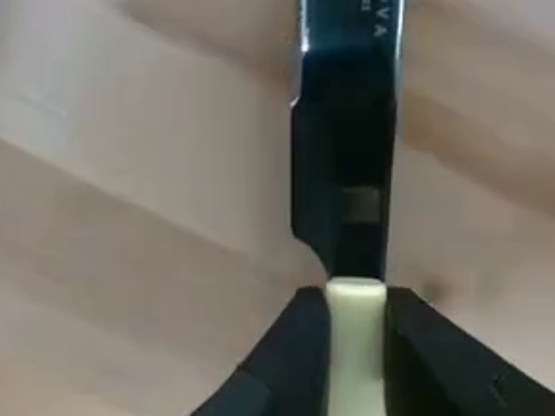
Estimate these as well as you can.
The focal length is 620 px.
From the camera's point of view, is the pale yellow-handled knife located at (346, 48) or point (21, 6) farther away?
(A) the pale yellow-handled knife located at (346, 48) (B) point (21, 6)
(B) point (21, 6)
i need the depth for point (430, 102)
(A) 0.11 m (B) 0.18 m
(A) 0.11 m
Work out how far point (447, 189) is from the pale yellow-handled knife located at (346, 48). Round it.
0.04 m
